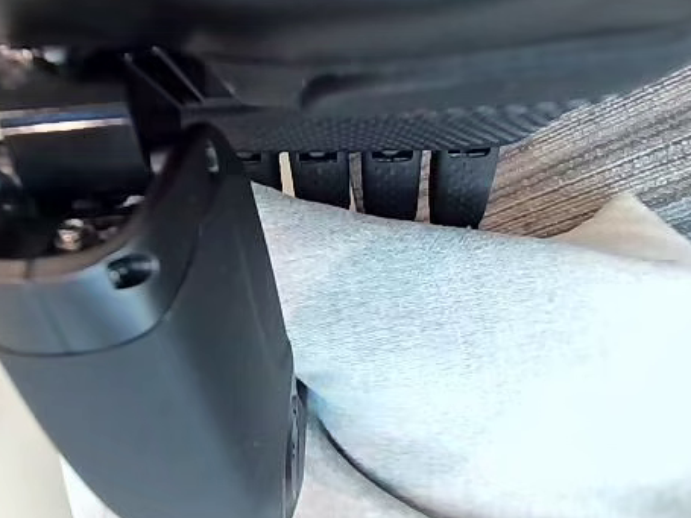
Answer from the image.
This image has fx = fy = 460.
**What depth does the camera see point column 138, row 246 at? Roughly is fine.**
4 centimetres

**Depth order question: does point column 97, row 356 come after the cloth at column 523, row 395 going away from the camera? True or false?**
false

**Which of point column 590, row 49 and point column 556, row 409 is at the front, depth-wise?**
point column 590, row 49

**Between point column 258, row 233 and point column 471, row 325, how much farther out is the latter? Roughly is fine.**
3 centimetres

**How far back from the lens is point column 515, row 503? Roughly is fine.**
10 centimetres

